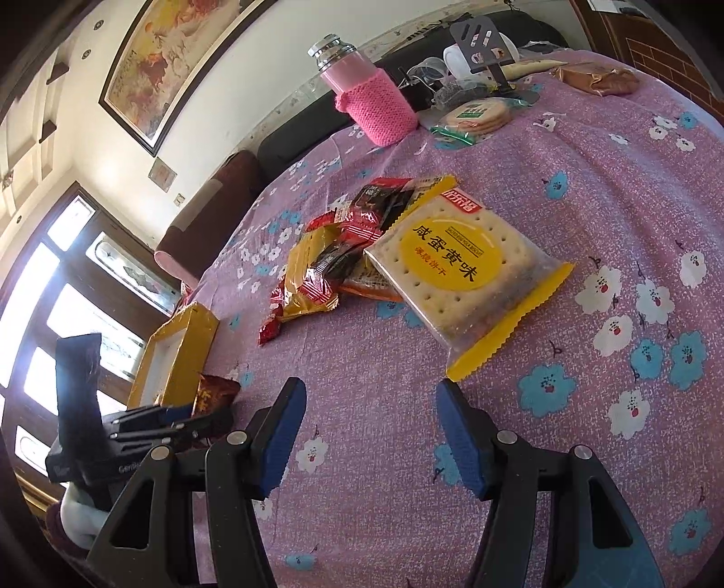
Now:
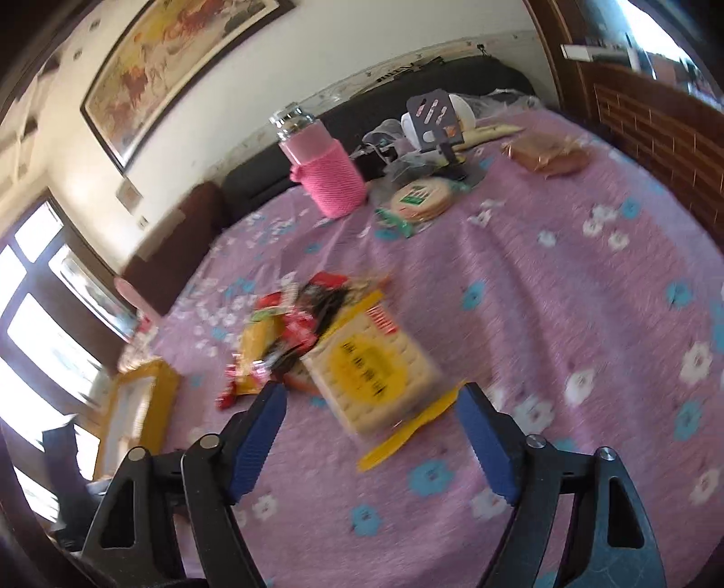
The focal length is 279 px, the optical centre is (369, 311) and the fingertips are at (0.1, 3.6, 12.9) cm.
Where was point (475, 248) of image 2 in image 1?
[548, 146]
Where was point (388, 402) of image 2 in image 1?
[481, 286]
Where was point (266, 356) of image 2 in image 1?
[319, 261]
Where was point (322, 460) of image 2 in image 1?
[390, 383]
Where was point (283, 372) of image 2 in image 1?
[339, 280]
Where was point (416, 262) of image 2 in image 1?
[485, 162]
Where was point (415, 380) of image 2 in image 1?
[512, 257]
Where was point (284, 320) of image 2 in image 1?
[340, 227]
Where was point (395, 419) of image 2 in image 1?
[492, 309]
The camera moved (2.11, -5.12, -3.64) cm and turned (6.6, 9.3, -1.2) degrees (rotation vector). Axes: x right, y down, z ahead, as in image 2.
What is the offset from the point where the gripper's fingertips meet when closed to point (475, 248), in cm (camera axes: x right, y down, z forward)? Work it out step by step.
Same point in image 1: (548, 146)
Lens distortion: too large to triangulate
Depth by eye ≈ 22.8 cm
Right of the camera ≈ 9.3 cm
Down from the camera ≈ -5.5 cm
From the fingertips = (right, down, depth) - fingertips = (9.3, -5.5, 22.8) - (0.1, 3.6, 12.9) = (9.2, -9.1, 9.9) cm
Would the fingertips close on that exact spot? no
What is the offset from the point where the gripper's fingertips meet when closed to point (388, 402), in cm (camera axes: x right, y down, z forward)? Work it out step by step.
Same point in image 1: (481, 286)
Lens distortion: small
Corrected for the turn = (481, 286) rotated by (-6.6, -9.3, 1.2) degrees = (431, 320)
Shift in y = 320 - 402 = -82 px
Pixels from centre = 320 - 311 = 9 px
Depth = (focal length * move down - pixels from centre * move ahead) / shift = (279 * (-5.12) - 9 * (-3.64)) / (-82) = (-1428.48 - (-32.76)) / (-82) = -1395.72 / (-82) = 17.0 cm
Right of the camera ≈ 1.2 cm
Down from the camera ≈ 5.8 cm
From the fingertips = (right, down, depth) - fingertips = (1.2, 5.8, 17.0) - (0.1, 3.6, 12.9) = (1.1, 2.2, 4.1) cm
Would the fingertips close on that exact spot? no
